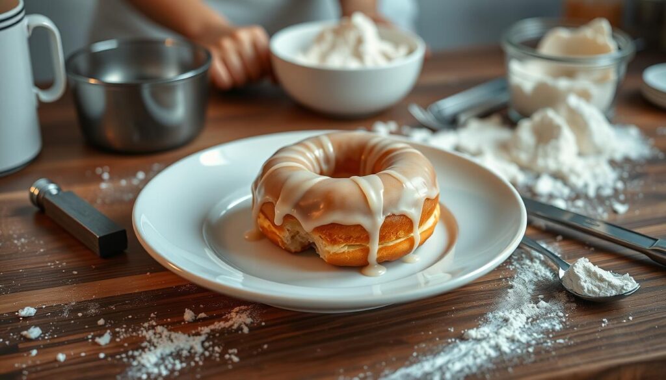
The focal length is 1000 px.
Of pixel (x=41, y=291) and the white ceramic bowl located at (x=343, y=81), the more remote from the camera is the white ceramic bowl located at (x=343, y=81).
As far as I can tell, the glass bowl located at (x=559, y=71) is 811 mm from the camera.
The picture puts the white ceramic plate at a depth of 572 mm.
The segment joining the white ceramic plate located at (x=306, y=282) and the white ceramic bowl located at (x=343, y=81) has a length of 243 mm.
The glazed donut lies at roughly 571 mm from the camera.
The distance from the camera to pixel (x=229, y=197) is 650 mm.
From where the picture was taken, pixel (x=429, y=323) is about 562 mm away.
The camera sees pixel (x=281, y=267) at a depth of 586 mm.
